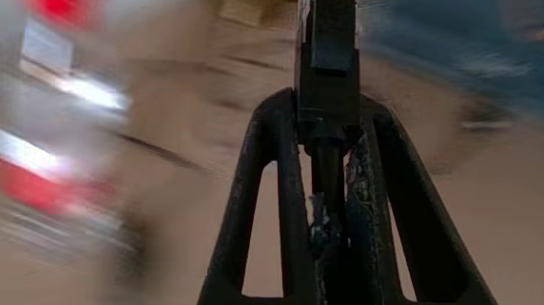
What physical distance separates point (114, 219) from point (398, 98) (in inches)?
14.86

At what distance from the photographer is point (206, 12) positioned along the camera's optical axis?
0.756 meters

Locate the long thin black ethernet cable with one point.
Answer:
(164, 152)

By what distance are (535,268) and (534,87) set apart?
0.856 feet

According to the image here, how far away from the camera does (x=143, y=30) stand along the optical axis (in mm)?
697

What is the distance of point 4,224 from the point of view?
1.524ft

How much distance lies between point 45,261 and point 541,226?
446 millimetres

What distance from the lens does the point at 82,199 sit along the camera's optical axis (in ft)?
1.393

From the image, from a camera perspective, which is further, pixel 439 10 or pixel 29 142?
pixel 439 10

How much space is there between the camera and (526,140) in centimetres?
69.8

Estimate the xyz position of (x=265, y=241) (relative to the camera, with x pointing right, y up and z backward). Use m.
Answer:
(-0.005, -0.075, -0.528)

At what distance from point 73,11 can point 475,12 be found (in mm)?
508

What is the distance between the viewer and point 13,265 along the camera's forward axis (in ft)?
1.448

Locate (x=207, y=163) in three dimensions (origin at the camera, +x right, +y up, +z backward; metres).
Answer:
(-0.058, -0.010, -0.567)

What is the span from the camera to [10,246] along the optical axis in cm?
45.2

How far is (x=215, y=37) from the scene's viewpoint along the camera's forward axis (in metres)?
0.719

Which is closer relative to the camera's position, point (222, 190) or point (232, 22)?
point (222, 190)
